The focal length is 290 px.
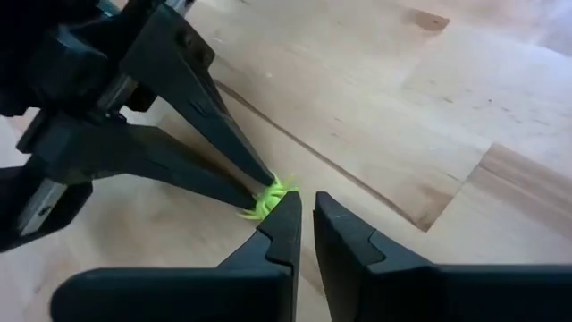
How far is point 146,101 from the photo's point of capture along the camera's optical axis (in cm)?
15.6

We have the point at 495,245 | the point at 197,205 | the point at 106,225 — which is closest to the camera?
the point at 495,245

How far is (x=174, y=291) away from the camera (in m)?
0.03

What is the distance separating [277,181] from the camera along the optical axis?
13.8 cm

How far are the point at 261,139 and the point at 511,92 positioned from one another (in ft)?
0.36

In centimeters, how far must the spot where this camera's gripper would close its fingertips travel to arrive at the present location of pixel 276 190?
3.0

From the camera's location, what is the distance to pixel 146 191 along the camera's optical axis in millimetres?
170

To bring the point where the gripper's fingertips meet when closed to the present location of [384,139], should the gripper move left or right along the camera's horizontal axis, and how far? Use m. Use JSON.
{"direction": "right", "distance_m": 0.033}

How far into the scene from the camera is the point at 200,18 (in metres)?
0.21

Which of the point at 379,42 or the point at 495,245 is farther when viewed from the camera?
the point at 379,42

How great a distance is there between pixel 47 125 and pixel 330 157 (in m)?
0.12

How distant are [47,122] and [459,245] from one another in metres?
0.16

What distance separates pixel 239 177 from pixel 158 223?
0.177ft

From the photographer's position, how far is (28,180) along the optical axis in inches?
5.13

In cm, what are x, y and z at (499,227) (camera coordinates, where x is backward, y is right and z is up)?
(-10.1, 7.5, -2.3)

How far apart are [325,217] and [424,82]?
0.08 metres

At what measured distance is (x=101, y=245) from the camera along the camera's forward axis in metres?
0.17

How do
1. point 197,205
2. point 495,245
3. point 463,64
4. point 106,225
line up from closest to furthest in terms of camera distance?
point 495,245
point 463,64
point 197,205
point 106,225

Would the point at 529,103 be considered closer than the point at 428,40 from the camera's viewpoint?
Yes

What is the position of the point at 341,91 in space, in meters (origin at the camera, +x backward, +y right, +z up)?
(-0.143, 0.028, 0.034)

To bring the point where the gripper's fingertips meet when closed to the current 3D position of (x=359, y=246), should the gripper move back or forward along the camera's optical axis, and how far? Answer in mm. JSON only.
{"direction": "back", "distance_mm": 42}

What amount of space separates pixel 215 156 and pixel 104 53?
69 mm

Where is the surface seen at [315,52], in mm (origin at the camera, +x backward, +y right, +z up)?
(-158, 16, 59)

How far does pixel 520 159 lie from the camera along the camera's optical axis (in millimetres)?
105

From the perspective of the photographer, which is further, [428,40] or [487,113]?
[428,40]

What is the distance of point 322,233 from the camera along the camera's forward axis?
90 millimetres

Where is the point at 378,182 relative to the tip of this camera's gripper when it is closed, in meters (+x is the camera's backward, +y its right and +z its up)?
(-0.012, 0.028, 0.009)
